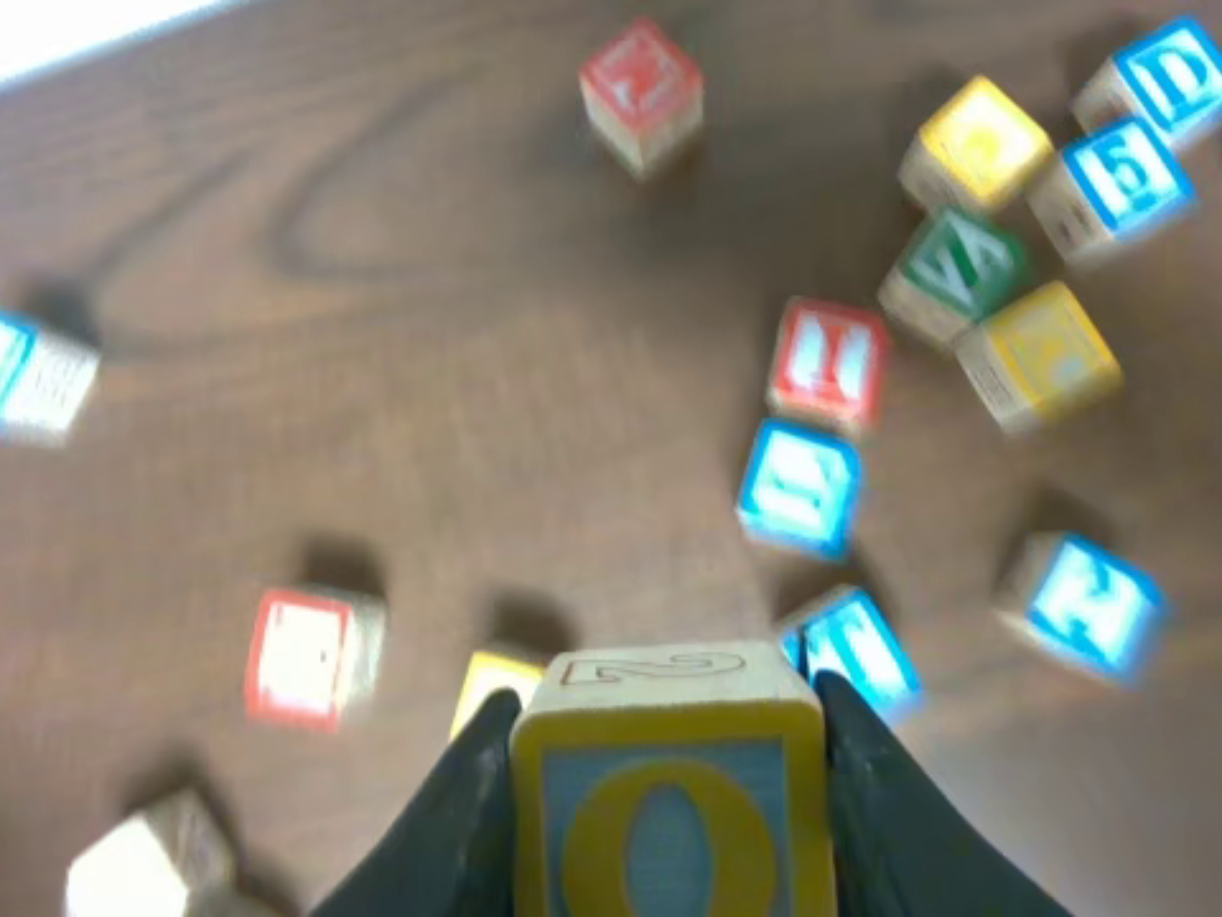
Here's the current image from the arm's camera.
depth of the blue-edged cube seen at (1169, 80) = 0.262 m.
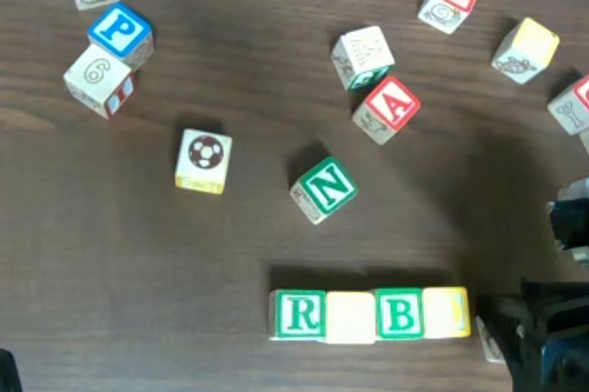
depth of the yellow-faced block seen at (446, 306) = 0.331 m.
